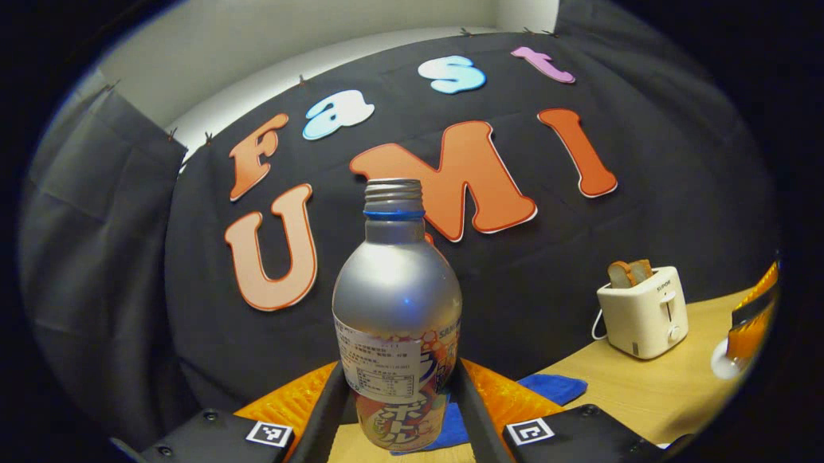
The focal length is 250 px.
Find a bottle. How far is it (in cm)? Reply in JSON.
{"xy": [396, 303], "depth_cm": 9.6}
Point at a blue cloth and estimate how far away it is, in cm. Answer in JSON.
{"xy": [559, 389], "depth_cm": 31.4}
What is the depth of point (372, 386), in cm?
10.8
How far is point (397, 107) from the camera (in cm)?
65.7
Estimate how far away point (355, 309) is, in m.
0.101
